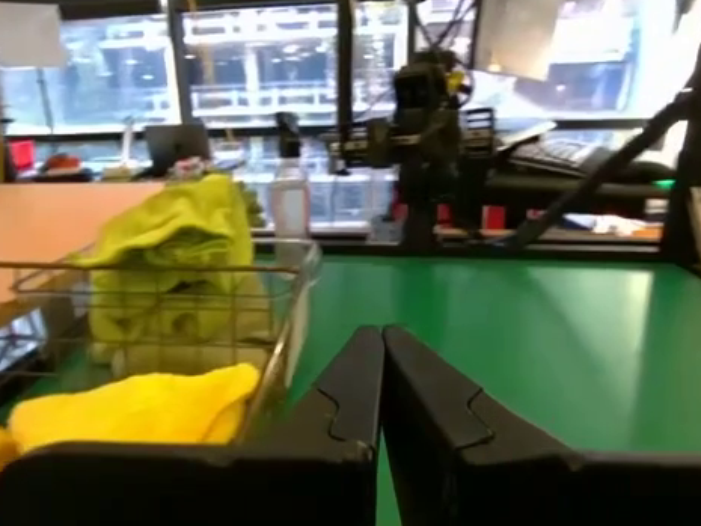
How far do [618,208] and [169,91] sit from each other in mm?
3149

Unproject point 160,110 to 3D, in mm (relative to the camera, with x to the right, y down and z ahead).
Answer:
(-1335, -1068, 3343)

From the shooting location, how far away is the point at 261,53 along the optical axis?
3252mm

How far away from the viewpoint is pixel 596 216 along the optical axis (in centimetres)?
94.3

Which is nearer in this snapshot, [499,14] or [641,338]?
[641,338]

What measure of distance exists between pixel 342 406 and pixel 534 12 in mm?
1304

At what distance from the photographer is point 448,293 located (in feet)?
2.044

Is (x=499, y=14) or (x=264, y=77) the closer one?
(x=499, y=14)

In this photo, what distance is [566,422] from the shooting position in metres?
0.379

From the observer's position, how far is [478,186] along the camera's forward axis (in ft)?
3.508

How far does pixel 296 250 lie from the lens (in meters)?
0.658

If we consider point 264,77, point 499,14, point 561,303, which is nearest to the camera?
point 561,303

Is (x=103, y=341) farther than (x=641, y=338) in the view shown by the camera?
No

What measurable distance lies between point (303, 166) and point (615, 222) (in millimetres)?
633

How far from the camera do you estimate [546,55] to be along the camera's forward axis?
4.045ft

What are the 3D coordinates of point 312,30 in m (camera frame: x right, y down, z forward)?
(-0.253, -1.536, 3.215)

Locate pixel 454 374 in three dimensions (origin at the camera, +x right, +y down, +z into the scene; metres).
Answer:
(0.017, 0.018, 0.080)

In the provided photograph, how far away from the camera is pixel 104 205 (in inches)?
43.63

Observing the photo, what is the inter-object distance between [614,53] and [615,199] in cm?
289.1

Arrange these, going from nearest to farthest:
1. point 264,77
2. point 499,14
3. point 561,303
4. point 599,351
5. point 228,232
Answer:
point 228,232 < point 599,351 < point 561,303 < point 499,14 < point 264,77

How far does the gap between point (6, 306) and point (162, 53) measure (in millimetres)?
3191

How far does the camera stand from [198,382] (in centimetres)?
27.3

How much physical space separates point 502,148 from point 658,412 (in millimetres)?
758
